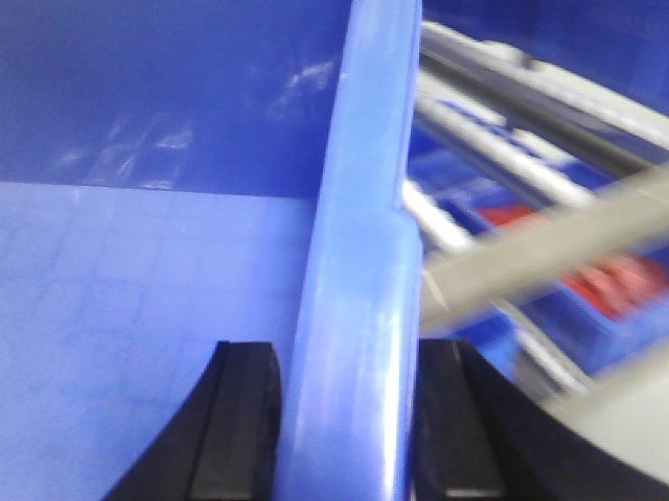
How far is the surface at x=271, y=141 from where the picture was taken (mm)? About 276 mm
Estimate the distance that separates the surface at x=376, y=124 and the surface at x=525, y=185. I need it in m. About 0.589 m
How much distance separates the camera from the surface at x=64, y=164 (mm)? About 309 mm
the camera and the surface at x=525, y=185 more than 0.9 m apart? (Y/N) N
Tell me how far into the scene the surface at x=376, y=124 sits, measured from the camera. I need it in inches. About 5.0 in
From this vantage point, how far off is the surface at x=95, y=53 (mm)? About 239 mm
